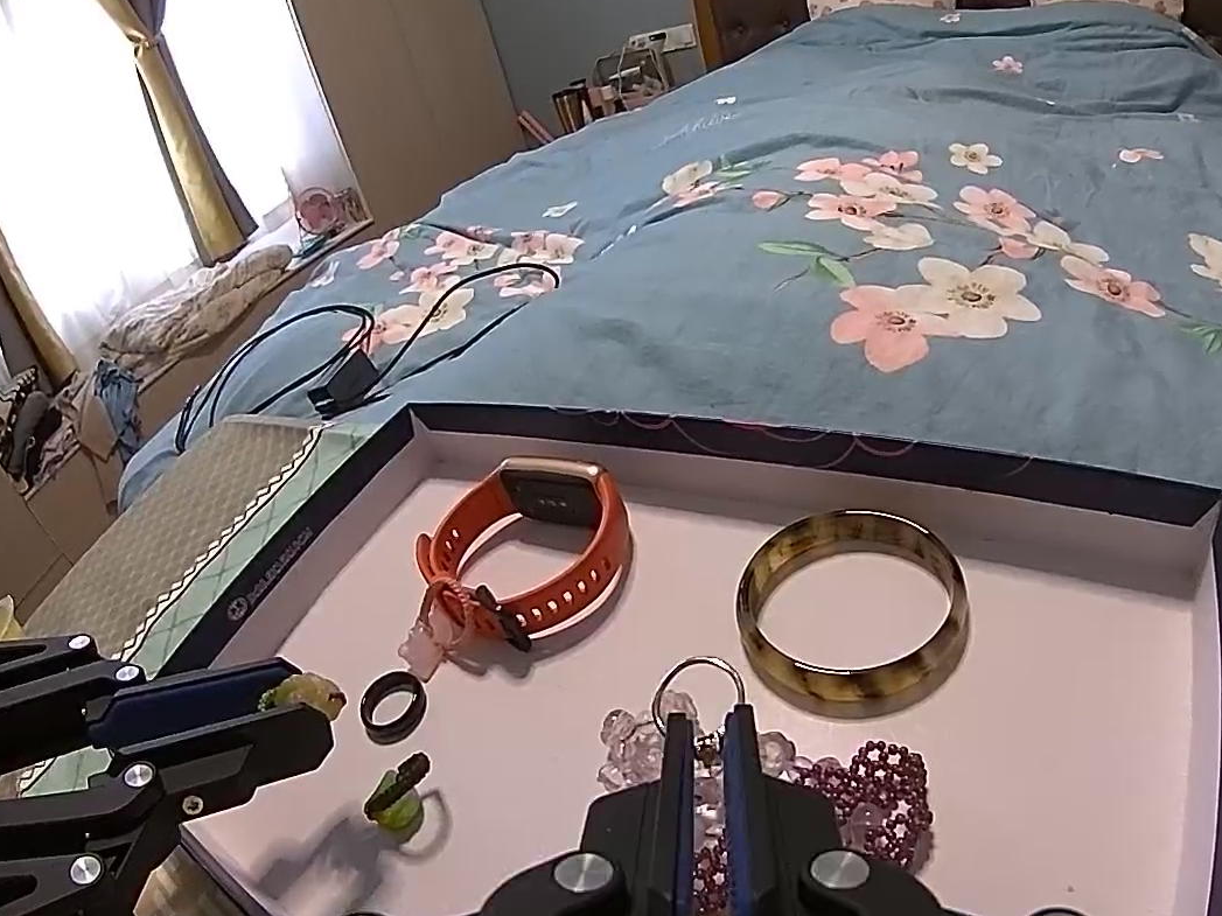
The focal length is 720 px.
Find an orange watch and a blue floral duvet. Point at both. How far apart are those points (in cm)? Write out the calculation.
Orange watch: at (545, 490), depth: about 23.3 cm
Blue floral duvet: at (1045, 232), depth: about 54.0 cm
Offset in the image plane: about 44.7 cm
Depth offset = 54.0 - 23.3 = 30.7 cm
Distance = sqrt(offset in the image plane^2 + depth offset^2) = sqrt(44.7^2 + 30.7^2) = 54.2 cm
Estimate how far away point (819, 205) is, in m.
0.533
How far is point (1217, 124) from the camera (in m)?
0.808
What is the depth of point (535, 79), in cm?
231.0
